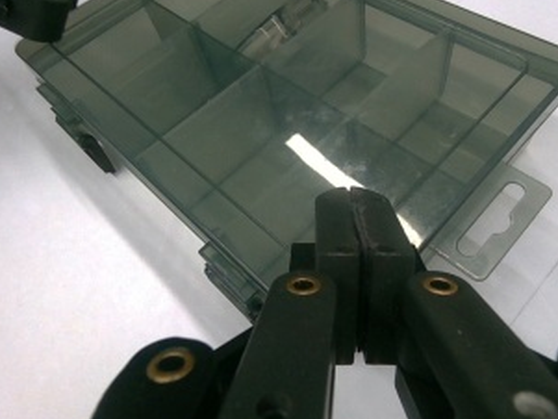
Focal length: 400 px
[INFO] distance from camera to the spot at pixel column 251, row 154: 18.9 centimeters
[INFO] the spot at pixel column 418, row 390 camera distance: 6.9 centimeters
[INFO] camera range gap the spot at pixel column 481, row 76 over the spot at pixel column 366, row 267: 8.3 centimeters
[INFO] the spot at pixel column 267, row 253 distance to camera: 11.3 centimeters
